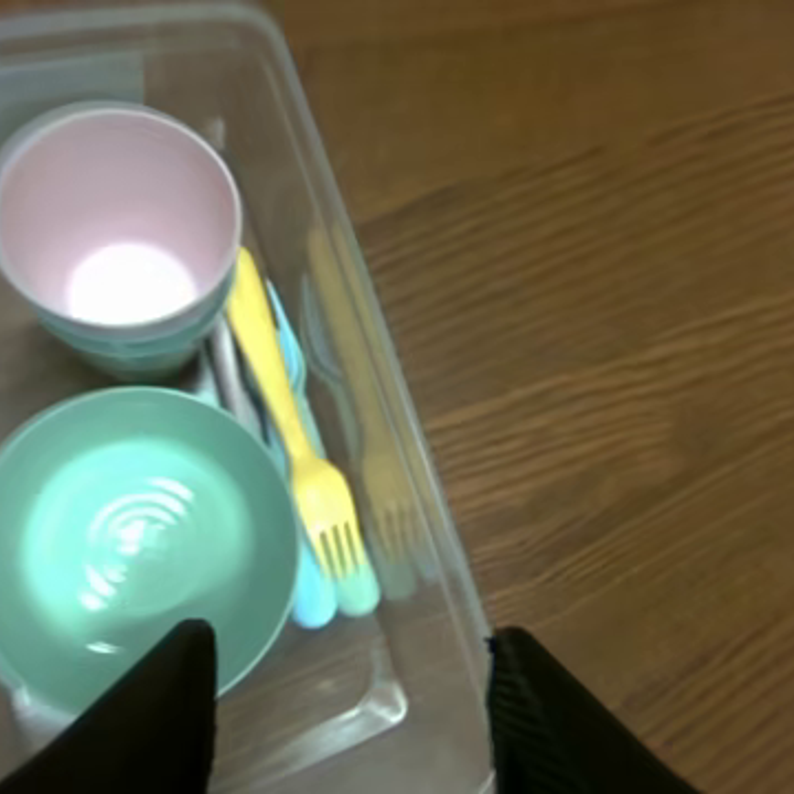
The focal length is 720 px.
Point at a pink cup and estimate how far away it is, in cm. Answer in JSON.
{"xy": [113, 210], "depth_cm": 23.1}
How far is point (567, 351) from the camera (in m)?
0.390
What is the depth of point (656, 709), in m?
0.356
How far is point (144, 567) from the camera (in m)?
0.302
